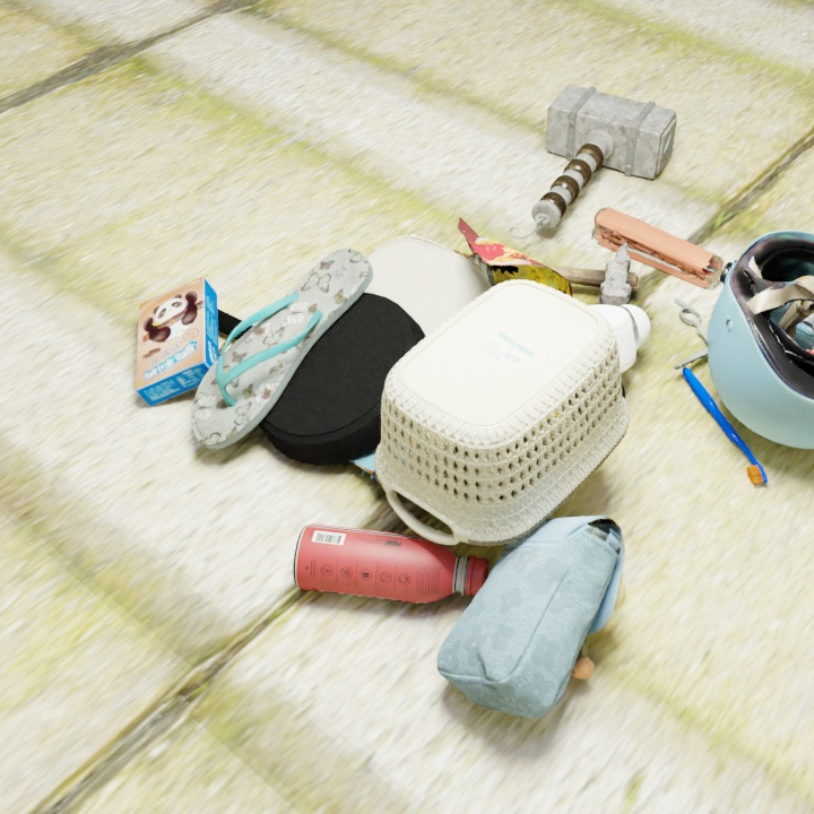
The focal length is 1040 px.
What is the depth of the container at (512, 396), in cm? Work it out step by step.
Edge pixels: (381, 416), (629, 416)
Real span ≈ 22.9 cm
Span in pixels = 629 - 381 = 248 px
Depth = focal length · real span / span in pixels = 1040 · 22.9 / 248 = 96.0 cm
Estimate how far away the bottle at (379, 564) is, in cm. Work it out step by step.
Edge pixels: (295, 555), (486, 577)
Real span ≈ 18.0 cm
Span in pixels = √((486 - 295)² + (577 - 555)²) = 192 px
Depth = focal length · real span / span in pixels = 1040 · 18.0 / 192 = 97.5 cm
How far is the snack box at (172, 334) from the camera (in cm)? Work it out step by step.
Edge pixels: (177, 287), (177, 395)
Real span ≈ 12.3 cm
Span in pixels = 395 - 287 = 108 px
Depth = focal length · real span / span in pixels = 1040 · 12.3 / 108 = 118.4 cm
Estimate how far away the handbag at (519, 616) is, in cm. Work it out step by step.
Edge pixels: (597, 515), (483, 707)
Real span ≈ 19.5 cm
Span in pixels = √((597 - 483)² + (707 - 515)²) = 223 px
Depth = focal length · real span / span in pixels = 1040 · 19.5 / 223 = 90.9 cm
